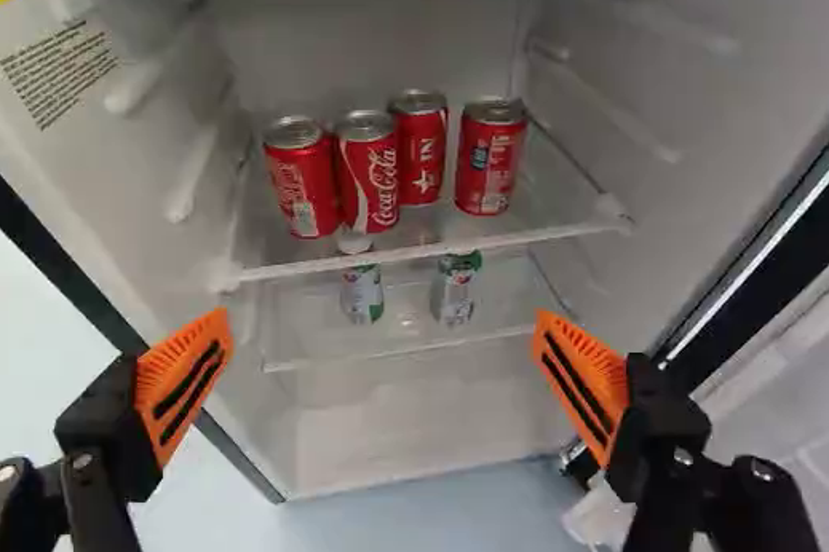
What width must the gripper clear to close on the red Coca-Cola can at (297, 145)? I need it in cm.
5.4cm.
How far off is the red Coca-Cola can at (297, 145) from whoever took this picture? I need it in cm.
31.4cm.
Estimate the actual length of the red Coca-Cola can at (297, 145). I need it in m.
0.112m.
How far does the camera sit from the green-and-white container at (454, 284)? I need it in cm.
44.2cm.
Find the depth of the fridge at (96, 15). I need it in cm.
21.2cm.
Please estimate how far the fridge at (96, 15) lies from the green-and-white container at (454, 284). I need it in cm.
38.1cm.
